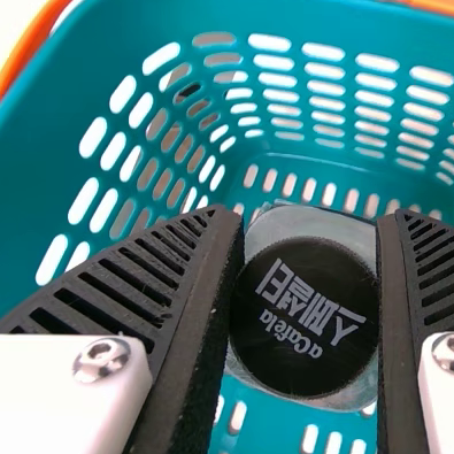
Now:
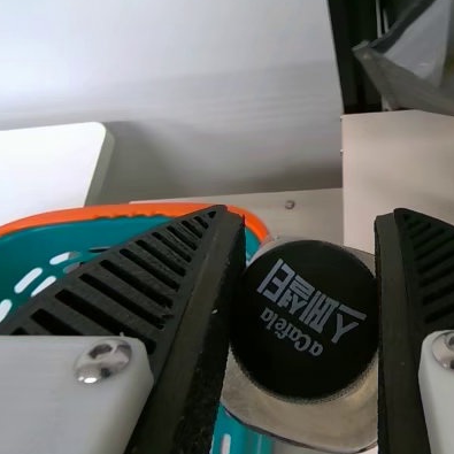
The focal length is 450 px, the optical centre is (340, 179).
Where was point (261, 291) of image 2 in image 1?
on the gripper
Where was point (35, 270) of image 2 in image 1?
[170, 46]
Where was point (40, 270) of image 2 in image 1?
[177, 49]
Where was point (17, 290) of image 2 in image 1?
[145, 69]
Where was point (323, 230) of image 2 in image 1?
out of view
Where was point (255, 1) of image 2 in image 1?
out of view
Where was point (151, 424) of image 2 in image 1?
on the gripper
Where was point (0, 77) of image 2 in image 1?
out of view
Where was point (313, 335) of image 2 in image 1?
moved
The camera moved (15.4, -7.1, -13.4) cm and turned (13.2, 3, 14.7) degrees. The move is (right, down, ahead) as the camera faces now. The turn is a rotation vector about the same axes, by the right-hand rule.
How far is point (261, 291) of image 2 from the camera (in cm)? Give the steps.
Same point in image 1: it moves with the camera, so can't triangulate
Depth by eye ≈ 11.0 cm
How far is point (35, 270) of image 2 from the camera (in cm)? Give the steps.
Same point in image 1: (170, 46)
Lens distortion: too large to triangulate
Depth by eye ≈ 40.5 cm
